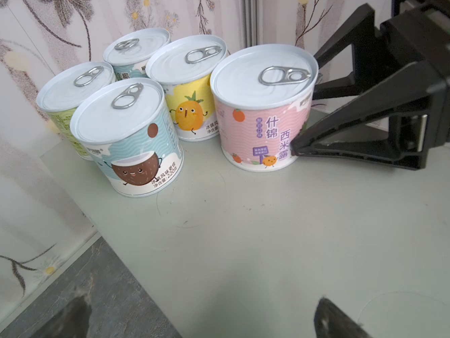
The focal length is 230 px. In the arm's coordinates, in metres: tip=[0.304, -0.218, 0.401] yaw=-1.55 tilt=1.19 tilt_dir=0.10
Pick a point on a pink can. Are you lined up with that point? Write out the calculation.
Pink can: at (262, 82)
Going straight down, the gripper lands at: (215, 329)
Gap right in the image ≈ 0.049 m
Gap up in the image ≈ 0.124 m
Image right, in the arm's axes = (cos(yaw), sin(yaw)) = (cos(-1.55), sin(-1.55)) = (0.021, -1.000)
Image up, in the arm's axes = (-sin(yaw), cos(yaw)) = (1.000, 0.021)
Move = gap right · image right + gap up · image up = 0.049 · (0.021, -1.000) + 0.124 · (1.000, 0.021) = (0.125, -0.046) m
New position = tip + move = (0.304, -0.218) + (0.125, -0.046) = (0.429, -0.264) m
Distance to move = √(0.125² + (-0.046)²) = 0.133 m
Lined up (within 0.02 m)? 0.133 ≥ 0.02, so no
